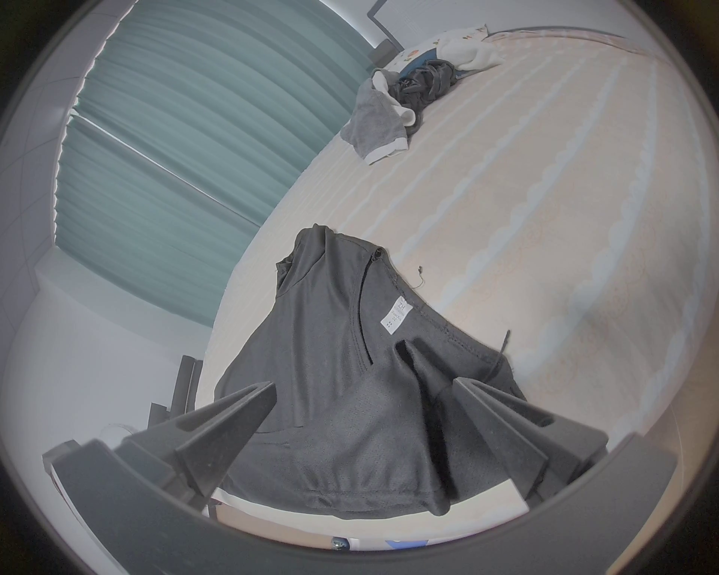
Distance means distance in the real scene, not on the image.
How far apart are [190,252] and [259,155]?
1.116m

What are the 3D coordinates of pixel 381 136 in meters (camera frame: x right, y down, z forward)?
(0.043, -0.295, 0.323)

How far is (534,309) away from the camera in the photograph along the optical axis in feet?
0.325

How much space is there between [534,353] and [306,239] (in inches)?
15.16

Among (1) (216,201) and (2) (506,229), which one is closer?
(2) (506,229)

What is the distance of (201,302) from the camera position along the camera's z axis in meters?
1.878

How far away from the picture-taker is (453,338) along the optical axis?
5.05 inches

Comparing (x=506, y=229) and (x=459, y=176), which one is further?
(x=459, y=176)

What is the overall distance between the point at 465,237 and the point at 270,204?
1678mm

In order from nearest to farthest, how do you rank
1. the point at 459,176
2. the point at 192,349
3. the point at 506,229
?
1. the point at 506,229
2. the point at 459,176
3. the point at 192,349

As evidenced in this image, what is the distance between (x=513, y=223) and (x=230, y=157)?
171.7 centimetres

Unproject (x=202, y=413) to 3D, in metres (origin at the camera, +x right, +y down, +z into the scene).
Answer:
(-0.056, 0.045, 0.050)

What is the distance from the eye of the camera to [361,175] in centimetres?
37.9

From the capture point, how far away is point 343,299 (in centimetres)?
23.3

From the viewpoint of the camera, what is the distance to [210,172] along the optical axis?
111.6 cm

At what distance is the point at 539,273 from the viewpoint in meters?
0.104

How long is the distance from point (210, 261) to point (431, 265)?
2.114m

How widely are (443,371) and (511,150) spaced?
0.775ft

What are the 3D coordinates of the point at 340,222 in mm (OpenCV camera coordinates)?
(-34, -118, 343)

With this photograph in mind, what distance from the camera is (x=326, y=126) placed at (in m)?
1.185

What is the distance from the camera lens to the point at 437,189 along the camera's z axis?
0.207 meters

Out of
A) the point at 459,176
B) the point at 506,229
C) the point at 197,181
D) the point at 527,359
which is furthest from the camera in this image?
the point at 197,181

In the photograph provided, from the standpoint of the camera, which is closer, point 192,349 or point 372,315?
point 372,315
